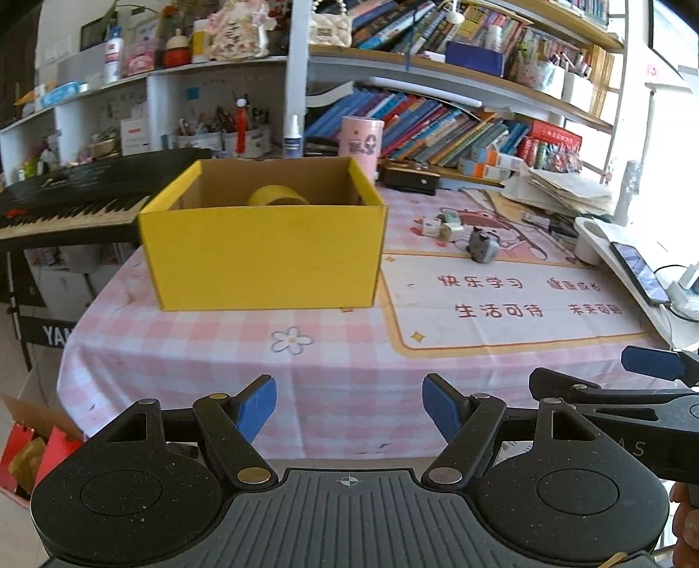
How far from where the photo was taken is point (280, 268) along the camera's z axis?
30.6cm

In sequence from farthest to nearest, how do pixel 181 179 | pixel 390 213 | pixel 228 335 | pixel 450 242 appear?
pixel 390 213 > pixel 450 242 > pixel 181 179 > pixel 228 335

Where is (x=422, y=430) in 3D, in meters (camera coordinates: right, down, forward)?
(0.083, 0.149, 0.351)

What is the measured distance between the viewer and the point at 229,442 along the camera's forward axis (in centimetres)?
7.0

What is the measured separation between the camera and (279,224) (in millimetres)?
278

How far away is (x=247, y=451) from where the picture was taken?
0.067 m

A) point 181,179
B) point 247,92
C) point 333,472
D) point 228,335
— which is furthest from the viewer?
point 247,92

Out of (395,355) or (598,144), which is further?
(598,144)

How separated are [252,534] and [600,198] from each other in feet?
2.852

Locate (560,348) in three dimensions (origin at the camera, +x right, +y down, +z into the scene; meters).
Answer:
(0.246, 0.056, 0.326)

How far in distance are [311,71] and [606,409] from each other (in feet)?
3.399

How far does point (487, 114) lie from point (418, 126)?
20.7cm

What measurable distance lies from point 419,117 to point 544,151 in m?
0.408

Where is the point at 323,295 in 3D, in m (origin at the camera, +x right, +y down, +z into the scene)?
(-0.029, -0.007, 0.335)

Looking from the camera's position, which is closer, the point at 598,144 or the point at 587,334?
the point at 587,334

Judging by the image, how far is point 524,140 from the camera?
765 millimetres

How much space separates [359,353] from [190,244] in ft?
0.618

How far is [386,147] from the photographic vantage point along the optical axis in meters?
0.785

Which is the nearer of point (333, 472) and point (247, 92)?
point (333, 472)

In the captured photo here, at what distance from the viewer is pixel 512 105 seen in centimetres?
81.7

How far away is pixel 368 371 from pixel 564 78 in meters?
0.907

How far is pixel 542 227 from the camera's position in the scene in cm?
63.6

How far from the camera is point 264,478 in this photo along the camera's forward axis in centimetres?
5.9
